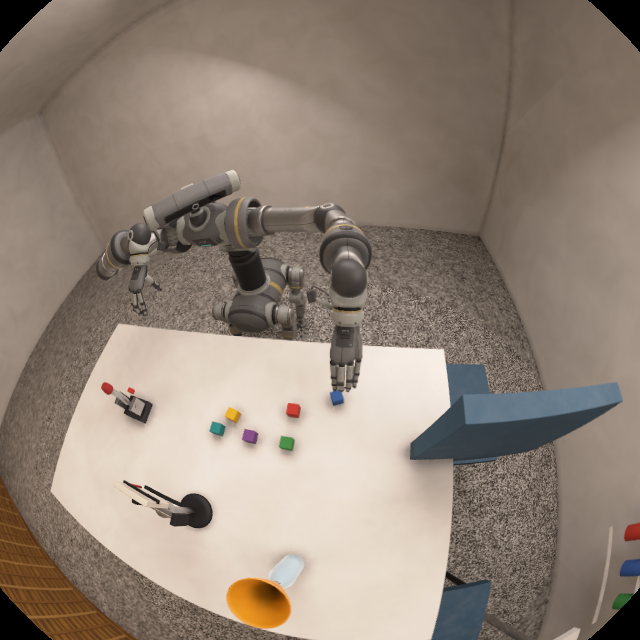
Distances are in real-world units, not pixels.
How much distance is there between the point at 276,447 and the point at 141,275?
61.9 centimetres

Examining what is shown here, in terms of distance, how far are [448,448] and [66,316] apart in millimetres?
4550

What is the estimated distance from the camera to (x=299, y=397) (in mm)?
734

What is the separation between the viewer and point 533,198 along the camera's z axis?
4.532 ft

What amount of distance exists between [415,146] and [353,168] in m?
0.69

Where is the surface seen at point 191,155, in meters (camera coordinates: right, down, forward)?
(-1.495, -1.914, 2.223)

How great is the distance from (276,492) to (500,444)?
1.884 feet

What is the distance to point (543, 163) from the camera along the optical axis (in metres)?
1.13

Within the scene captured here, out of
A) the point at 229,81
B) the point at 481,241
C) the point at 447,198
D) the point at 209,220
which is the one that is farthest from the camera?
the point at 481,241

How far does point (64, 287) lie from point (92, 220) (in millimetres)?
1299

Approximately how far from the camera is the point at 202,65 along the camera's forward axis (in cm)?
137.1

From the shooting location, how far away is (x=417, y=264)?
2259 mm

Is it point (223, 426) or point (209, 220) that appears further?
point (209, 220)

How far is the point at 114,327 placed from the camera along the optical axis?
212.0 cm

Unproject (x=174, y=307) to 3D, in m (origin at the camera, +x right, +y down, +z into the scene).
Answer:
(-1.433, -0.123, 2.194)

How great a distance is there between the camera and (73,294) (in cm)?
274.8

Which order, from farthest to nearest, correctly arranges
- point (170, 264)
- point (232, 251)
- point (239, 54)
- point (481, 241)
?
point (170, 264) → point (481, 241) → point (239, 54) → point (232, 251)

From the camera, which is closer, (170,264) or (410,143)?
(410,143)

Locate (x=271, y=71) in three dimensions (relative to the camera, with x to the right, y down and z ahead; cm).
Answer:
(-45.1, -230.9, 148.9)

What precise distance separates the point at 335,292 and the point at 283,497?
0.54m

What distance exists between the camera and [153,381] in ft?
2.62

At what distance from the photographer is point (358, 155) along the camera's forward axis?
212.9 centimetres

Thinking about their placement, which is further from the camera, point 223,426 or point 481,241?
point 481,241
